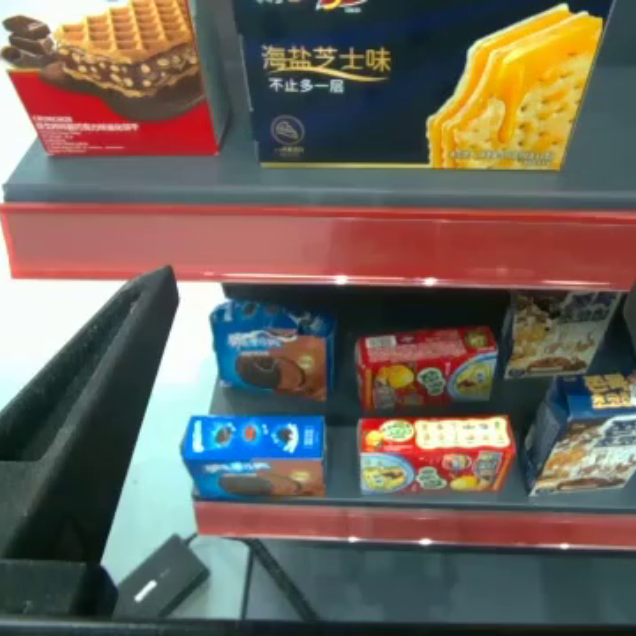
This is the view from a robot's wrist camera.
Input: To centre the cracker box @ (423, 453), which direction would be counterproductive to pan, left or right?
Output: left
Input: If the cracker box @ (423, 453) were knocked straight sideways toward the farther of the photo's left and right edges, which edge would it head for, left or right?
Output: left
